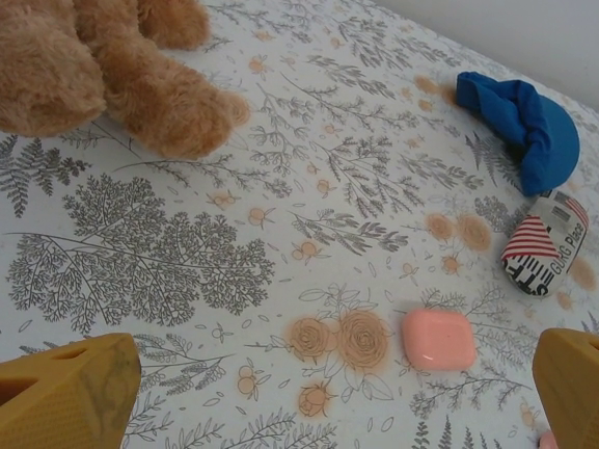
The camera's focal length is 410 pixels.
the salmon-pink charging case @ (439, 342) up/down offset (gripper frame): 15.3 cm down
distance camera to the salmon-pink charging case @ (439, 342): 30.1 cm
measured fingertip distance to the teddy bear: 28.1 cm
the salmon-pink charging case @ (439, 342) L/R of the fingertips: right
